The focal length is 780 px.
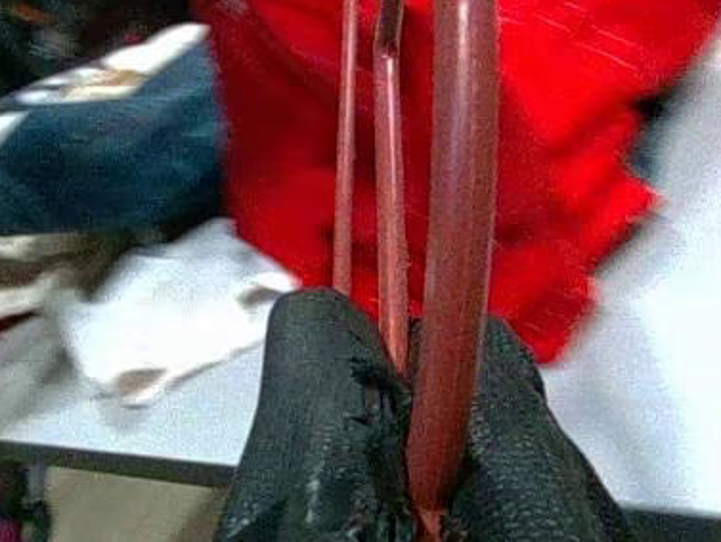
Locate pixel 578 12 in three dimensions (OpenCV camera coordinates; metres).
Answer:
(0.105, -0.125, 0.373)

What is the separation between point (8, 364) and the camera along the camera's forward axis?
0.447m

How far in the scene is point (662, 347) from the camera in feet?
0.872

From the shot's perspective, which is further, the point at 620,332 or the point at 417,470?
the point at 620,332

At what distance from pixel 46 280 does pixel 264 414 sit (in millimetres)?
431

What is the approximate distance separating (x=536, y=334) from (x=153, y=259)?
0.798 feet

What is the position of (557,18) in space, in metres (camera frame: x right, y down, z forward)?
(0.094, -0.122, 0.373)

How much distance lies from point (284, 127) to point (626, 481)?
0.198 m

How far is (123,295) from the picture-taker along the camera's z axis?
1.390 feet

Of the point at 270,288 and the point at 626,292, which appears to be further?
the point at 270,288

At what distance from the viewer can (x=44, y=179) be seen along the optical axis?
0.418m

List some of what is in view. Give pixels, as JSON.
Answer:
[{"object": "hanger", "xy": [459, 117]}]

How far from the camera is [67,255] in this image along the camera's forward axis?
474mm

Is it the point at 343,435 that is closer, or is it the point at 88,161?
the point at 343,435

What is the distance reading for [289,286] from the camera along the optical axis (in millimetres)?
383

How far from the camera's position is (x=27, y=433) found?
0.381 m

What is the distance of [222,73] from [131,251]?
167mm

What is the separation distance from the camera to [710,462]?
0.225 meters
